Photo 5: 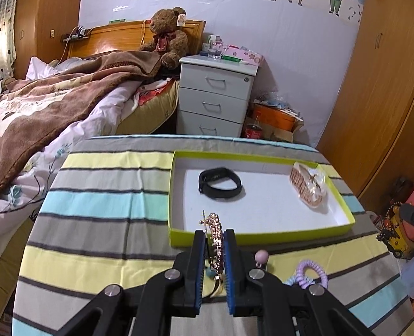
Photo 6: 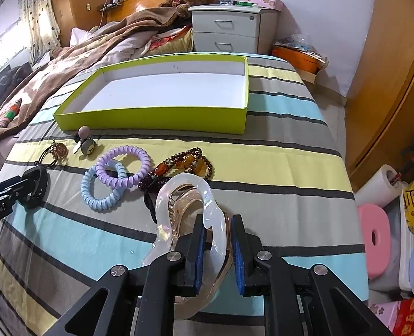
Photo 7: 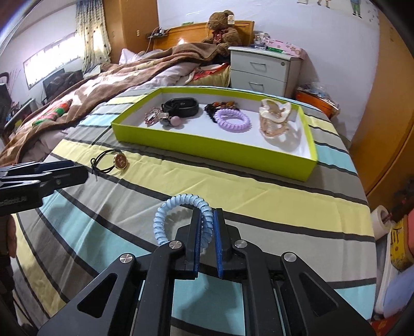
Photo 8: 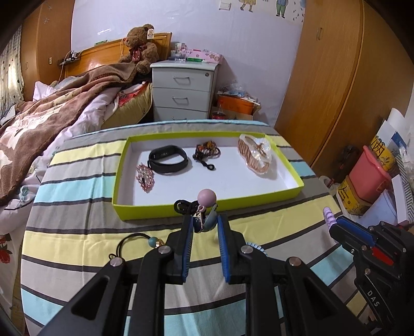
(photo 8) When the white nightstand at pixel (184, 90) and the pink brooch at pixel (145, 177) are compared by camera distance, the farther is the white nightstand.
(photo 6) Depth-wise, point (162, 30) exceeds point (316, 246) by 71.5 cm.
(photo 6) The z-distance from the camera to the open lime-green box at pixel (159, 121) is 18.3 cm.
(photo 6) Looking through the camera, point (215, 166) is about 16.3 cm away.
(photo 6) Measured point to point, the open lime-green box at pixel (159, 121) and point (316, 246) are 18.6 cm apart.
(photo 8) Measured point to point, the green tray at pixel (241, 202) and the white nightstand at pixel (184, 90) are 90.3 cm apart.
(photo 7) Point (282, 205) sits 14.1 cm from the camera.
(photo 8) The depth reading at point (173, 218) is 19.6 cm.
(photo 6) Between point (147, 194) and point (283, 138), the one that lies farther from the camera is point (283, 138).
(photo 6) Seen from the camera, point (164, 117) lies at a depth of 17.9 cm.
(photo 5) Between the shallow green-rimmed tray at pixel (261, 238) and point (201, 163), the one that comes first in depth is the shallow green-rimmed tray at pixel (261, 238).
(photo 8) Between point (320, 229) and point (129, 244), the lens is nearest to point (129, 244).
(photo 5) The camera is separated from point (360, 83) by 78.0 cm.
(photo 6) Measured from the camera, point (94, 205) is 14.0 cm away.
